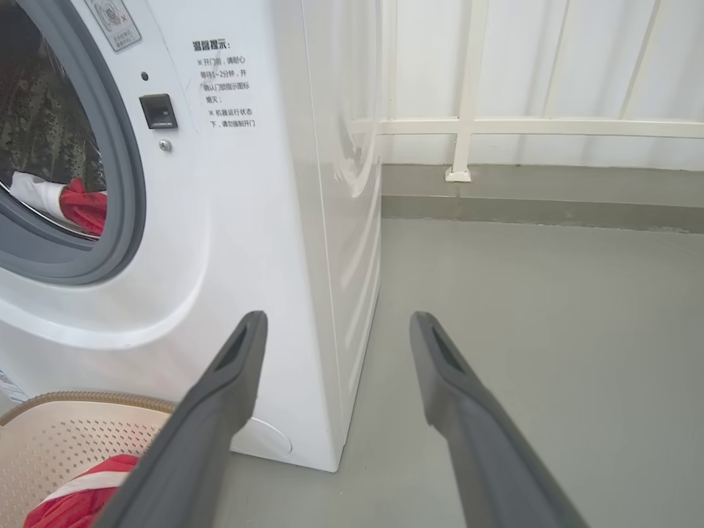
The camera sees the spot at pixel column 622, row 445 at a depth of 47 cm.
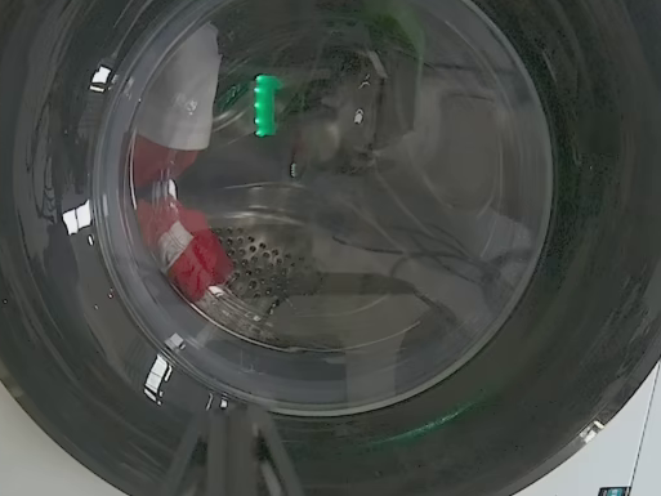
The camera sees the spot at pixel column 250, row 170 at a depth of 48 cm.
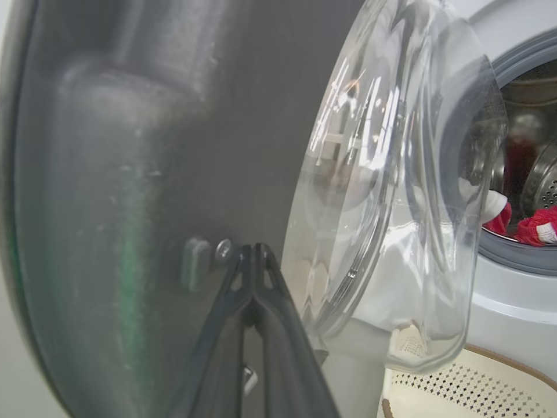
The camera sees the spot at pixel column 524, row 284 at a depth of 44 cm.
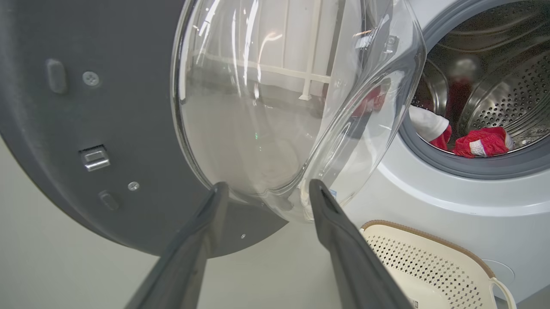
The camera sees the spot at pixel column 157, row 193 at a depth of 17 cm.
